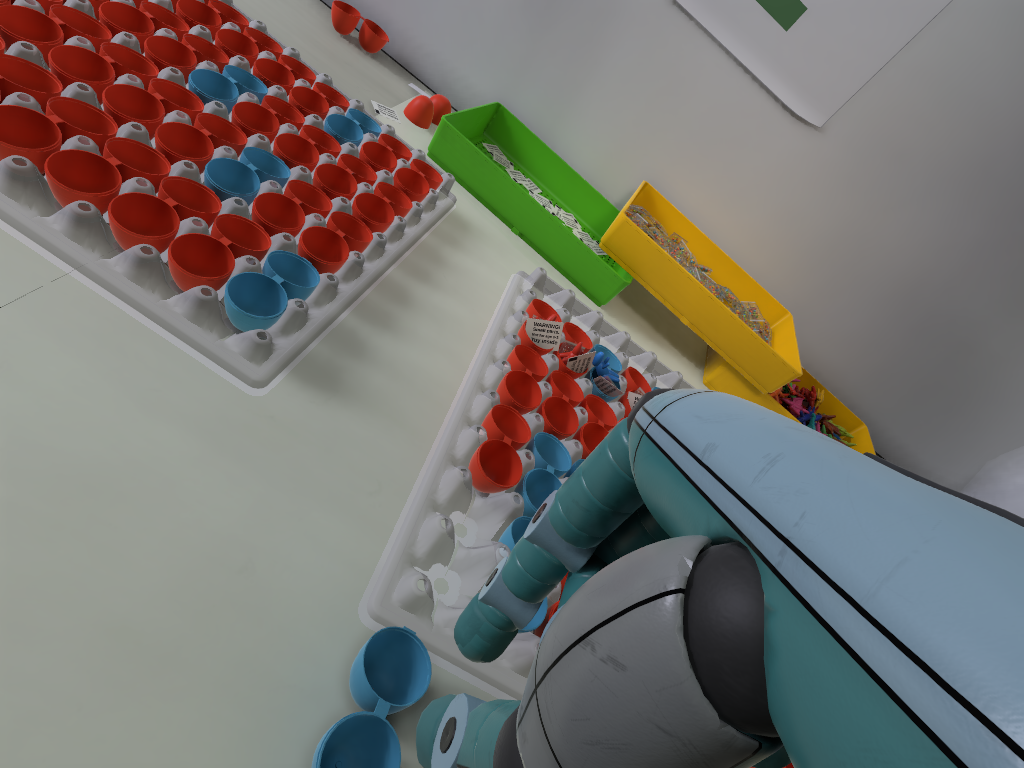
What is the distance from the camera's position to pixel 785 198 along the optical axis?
662 mm

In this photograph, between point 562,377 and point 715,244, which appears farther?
point 715,244

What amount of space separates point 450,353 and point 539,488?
0.383 feet

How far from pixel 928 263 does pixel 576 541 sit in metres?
0.712

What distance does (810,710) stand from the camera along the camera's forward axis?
6.3cm

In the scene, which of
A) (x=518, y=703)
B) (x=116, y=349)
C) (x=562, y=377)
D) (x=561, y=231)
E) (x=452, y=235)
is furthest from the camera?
(x=561, y=231)

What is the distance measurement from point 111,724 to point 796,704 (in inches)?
8.55

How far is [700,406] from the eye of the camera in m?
0.120

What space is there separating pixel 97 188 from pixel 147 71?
0.123 metres

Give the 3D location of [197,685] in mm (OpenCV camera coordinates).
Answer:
(-114, 109, 206)

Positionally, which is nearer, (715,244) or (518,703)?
(518,703)

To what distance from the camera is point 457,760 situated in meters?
0.136

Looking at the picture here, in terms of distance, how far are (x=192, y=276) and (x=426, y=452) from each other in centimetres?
15.3

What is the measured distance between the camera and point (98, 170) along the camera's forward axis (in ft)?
0.964

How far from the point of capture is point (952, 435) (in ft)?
2.598

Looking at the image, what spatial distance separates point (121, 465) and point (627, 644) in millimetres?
234

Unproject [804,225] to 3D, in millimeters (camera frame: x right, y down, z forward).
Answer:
(347, -188, 675)

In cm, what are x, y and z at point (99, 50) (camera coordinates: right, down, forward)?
(-25.5, -20.6, 35.2)

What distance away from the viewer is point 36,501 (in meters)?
0.211

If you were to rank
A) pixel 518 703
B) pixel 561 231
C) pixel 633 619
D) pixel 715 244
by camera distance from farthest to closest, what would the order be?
pixel 715 244 > pixel 561 231 > pixel 518 703 > pixel 633 619

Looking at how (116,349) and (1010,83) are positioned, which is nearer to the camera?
(116,349)

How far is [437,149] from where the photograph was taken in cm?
55.7

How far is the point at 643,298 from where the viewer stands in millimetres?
671
